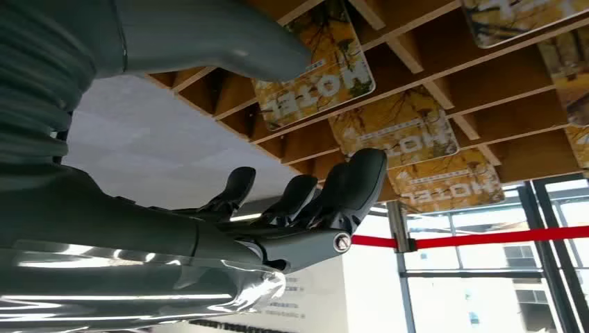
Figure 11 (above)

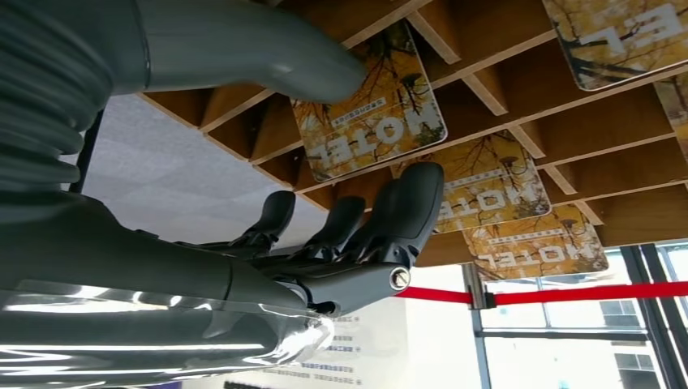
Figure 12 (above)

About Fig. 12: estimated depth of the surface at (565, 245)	15.1 cm
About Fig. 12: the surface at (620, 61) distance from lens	8.1 cm
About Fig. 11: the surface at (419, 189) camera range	17.0 cm
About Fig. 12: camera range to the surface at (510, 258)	16.4 cm
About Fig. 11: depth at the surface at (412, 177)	17.0 cm
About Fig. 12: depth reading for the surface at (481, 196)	13.4 cm
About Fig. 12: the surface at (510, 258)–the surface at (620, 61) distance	10.3 cm
